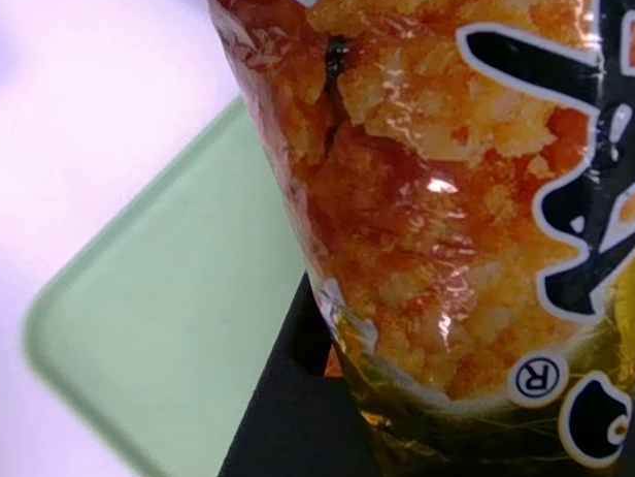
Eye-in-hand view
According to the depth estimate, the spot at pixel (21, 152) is 436 mm from the camera.
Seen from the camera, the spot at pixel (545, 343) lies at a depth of 62 mm.
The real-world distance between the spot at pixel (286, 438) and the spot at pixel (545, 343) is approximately 33 mm.
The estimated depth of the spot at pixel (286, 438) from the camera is 80 mm.
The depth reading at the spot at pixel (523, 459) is 68 mm.
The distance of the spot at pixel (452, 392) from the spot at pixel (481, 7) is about 37 mm.
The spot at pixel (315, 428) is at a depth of 80 mm.
